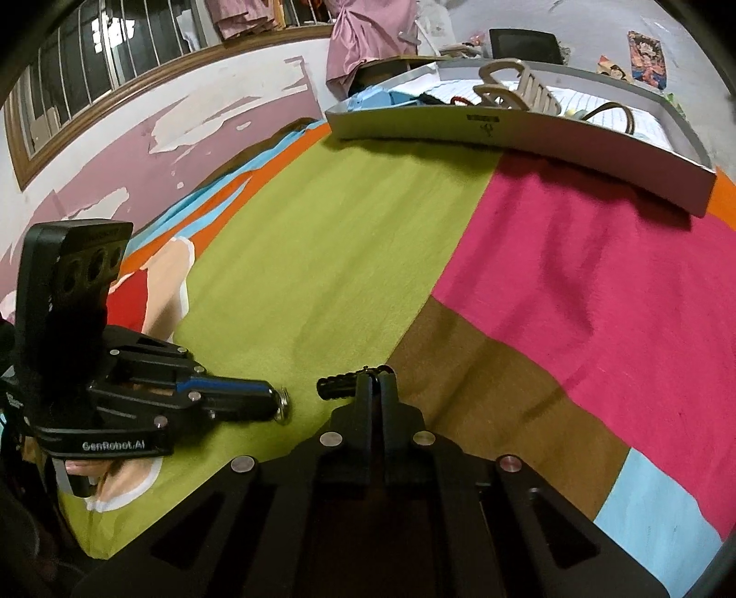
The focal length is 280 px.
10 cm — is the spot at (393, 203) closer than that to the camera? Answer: No
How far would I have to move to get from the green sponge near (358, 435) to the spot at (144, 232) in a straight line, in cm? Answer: Not visible
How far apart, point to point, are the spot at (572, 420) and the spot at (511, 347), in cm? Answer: 4.7
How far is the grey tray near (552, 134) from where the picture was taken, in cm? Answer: 11.9
